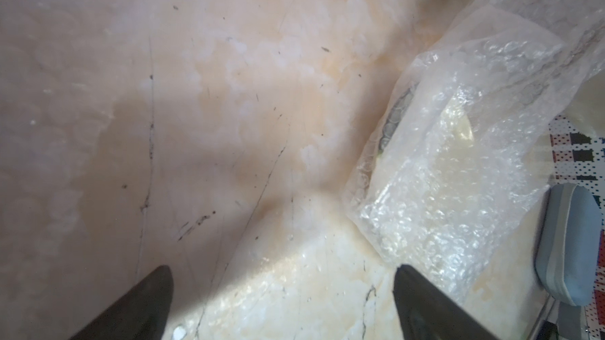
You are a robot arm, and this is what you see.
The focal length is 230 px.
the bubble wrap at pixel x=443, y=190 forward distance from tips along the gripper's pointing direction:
2.8 in
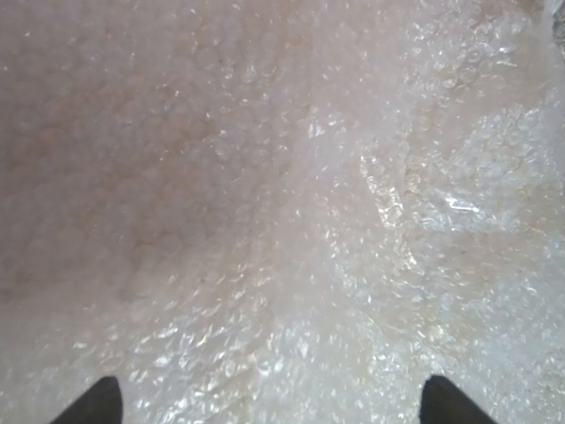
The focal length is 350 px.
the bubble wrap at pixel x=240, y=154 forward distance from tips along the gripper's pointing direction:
3.5 in
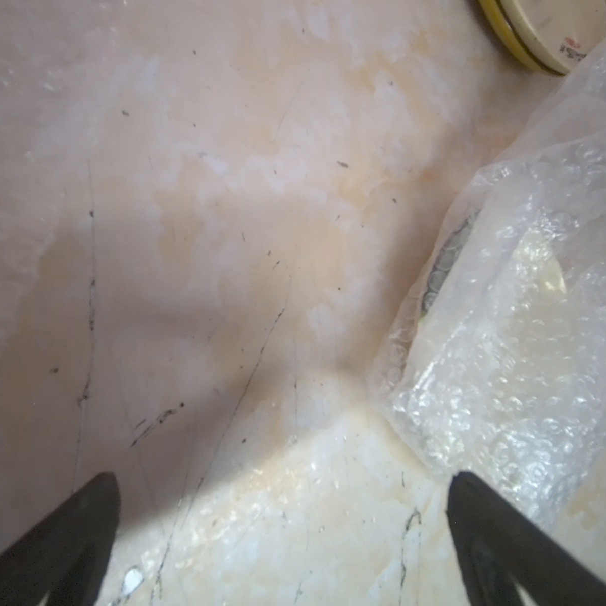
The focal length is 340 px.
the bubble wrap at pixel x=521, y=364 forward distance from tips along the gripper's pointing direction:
2.8 in
